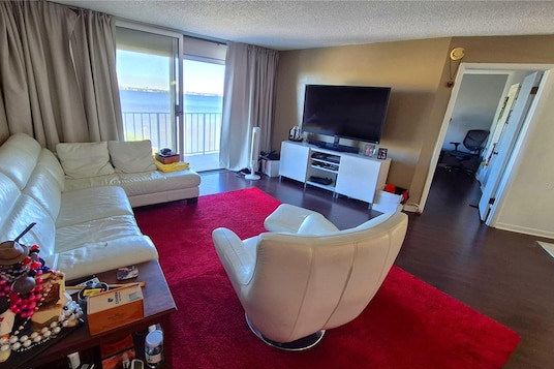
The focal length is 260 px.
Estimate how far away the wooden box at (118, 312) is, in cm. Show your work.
Opposite edges: (86, 317), (143, 300)
Physical span ≈ 23.1 cm
Apparent span = √((143 - 86)² + (317 - 300)²) = 59 px
Distance from the camera = focal length · physical span / apparent span = 260 · 23.1 / 59 = 101.8 cm
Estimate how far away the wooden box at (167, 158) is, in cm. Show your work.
Opposite edges: (155, 159), (179, 158)
Physical span ≈ 29.8 cm
Apparent span = √((179 - 155)² + (159 - 158)²) = 24 px
Distance from the camera = focal length · physical span / apparent span = 260 · 29.8 / 24 = 322.8 cm
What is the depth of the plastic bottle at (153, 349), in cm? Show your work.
Opposite edges: (155, 324), (153, 368)
Physical span ≈ 20.4 cm
Apparent span = √((155 - 153)² + (368 - 324)²) = 44 px
Distance from the camera = focal length · physical span / apparent span = 260 · 20.4 / 44 = 120.5 cm
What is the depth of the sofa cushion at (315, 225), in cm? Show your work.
Opposite edges: (297, 230), (339, 230)
Physical span ≈ 28.2 cm
Apparent span = 339 - 297 = 42 px
Distance from the camera = focal length · physical span / apparent span = 260 · 28.2 / 42 = 174.6 cm
